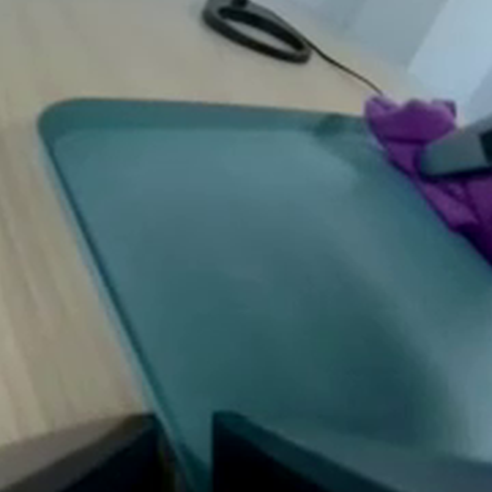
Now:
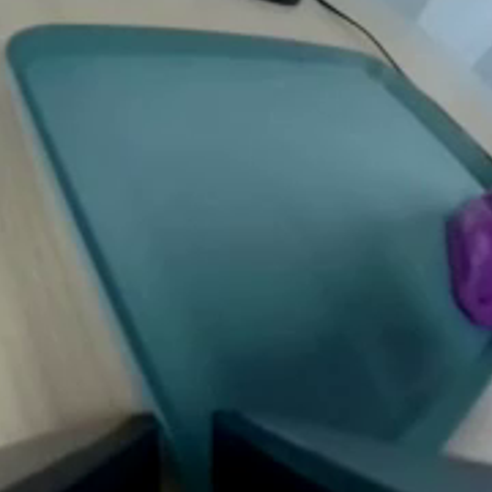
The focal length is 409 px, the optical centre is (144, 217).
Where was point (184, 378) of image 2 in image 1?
[277, 402]
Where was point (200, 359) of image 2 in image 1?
[288, 385]
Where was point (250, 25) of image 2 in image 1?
[269, 84]
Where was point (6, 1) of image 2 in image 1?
[54, 64]
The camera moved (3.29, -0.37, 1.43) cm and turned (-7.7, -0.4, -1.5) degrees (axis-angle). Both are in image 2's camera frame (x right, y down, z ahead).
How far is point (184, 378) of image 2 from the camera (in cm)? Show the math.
Match in image 1: (277, 402)
Lens distortion: too large to triangulate
Depth by eye ≈ 13.3 cm
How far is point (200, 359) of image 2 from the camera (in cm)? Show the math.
Match in image 1: (288, 385)
Lens distortion: too large to triangulate
Depth by eye ≈ 13.8 cm
